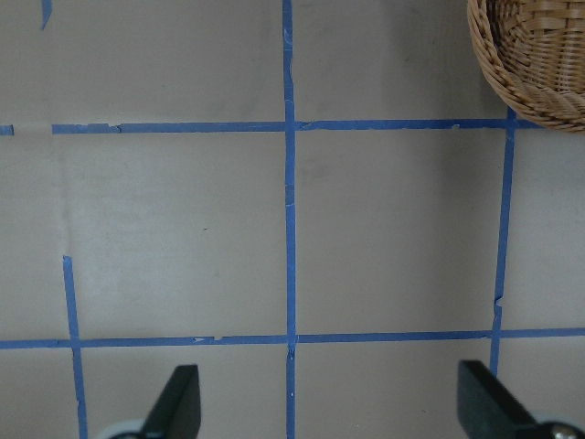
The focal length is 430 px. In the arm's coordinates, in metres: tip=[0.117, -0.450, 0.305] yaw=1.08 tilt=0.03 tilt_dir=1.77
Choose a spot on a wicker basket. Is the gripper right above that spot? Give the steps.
Wicker basket: pixel (528, 41)
Spot straight below the gripper: (300, 246)
Offset right in the picture ≈ 0.235 m
Offset up in the picture ≈ 0.207 m
Picture right, in the arm's axes = (cos(yaw), sin(yaw)) = (cos(1.08), sin(1.08)) = (0.471, 0.882)
Picture up, in the arm's axes = (-sin(yaw), cos(yaw)) = (-0.882, 0.471)
Move = offset right × picture right + offset up × picture up = 0.235 × (0.471, 0.882) + 0.207 × (-0.882, 0.471) = (-0.072, 0.305) m
New position = tip + move = (0.117, -0.450) + (-0.072, 0.305) = (0.045, -0.145) m
Distance to move = √((-0.072)² + 0.305²) = 0.313 m
Lined up (within 0.02 m)? 0.313 ≥ 0.02, so no
